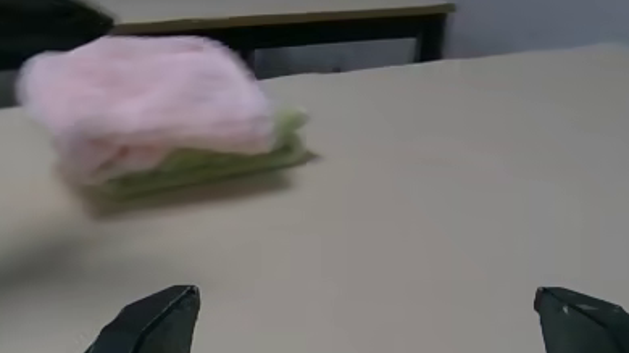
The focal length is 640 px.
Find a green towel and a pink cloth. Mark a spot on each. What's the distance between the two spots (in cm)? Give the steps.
Green towel: pixel (186, 166), depth: about 48.6 cm
Pink cloth: pixel (118, 100), depth: about 43.4 cm
Gap in the image plane: about 5.4 cm
Depth gap = 48.6 - 43.4 = 5.2 cm
Distance = sqrt(gap in the image plane^2 + depth gap^2) = sqrt(5.4^2 + 5.2^2) = 7.5 cm
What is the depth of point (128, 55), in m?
0.470
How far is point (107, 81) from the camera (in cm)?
44.5
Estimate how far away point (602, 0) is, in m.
1.278
